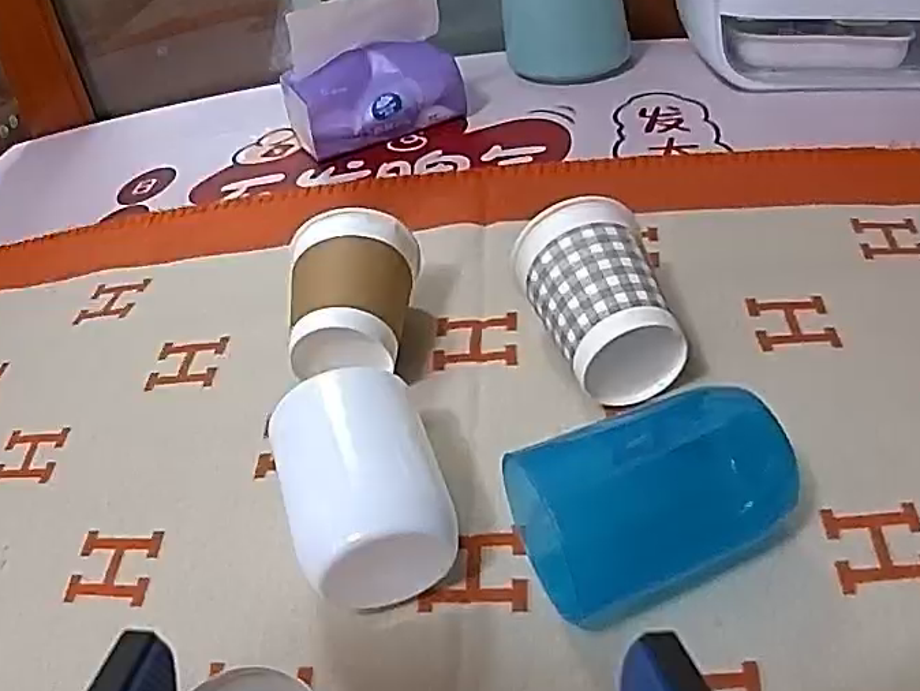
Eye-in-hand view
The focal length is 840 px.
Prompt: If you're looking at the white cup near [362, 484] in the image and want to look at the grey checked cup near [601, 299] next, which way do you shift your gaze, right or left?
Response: Right.

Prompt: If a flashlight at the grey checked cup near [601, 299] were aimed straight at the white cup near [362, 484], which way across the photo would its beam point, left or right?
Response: Left.

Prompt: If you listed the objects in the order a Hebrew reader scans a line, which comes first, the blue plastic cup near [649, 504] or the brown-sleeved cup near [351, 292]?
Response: The blue plastic cup.

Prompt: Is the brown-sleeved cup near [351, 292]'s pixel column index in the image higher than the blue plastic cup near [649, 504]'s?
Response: No.

